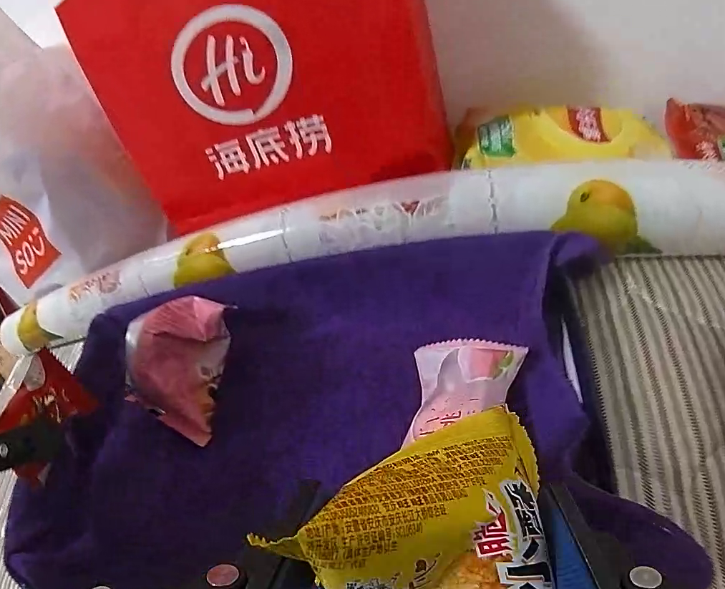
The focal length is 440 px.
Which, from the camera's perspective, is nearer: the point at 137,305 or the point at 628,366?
the point at 628,366

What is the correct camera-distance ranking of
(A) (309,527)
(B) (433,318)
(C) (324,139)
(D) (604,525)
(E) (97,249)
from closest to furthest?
(A) (309,527)
(D) (604,525)
(B) (433,318)
(C) (324,139)
(E) (97,249)

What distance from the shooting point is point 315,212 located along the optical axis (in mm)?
259

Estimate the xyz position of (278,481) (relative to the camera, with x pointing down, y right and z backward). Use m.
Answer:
(0.088, -0.043, -0.198)

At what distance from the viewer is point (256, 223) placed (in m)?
0.272

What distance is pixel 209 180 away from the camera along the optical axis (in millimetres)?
312

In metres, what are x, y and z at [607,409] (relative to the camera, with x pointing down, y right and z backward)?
(0.052, 0.116, -0.180)

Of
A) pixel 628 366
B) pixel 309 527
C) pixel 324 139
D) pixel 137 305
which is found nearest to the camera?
pixel 309 527

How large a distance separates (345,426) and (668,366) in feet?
0.559

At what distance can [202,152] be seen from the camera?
11.59 inches

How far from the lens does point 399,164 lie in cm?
28.0

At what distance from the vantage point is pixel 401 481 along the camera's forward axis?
0.291 feet

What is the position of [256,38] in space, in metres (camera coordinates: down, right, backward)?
(-0.156, -0.069, -0.229)

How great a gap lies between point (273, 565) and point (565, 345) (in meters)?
0.167

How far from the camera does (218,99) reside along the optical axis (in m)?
0.262

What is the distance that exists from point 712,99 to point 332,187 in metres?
0.359

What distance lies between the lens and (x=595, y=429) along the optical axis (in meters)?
0.145

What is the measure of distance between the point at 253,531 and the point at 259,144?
0.773 feet

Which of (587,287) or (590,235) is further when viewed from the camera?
(587,287)

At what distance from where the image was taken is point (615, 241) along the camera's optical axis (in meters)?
0.219

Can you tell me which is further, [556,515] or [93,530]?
[93,530]

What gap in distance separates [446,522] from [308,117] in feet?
0.820

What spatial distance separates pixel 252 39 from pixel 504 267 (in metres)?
0.202
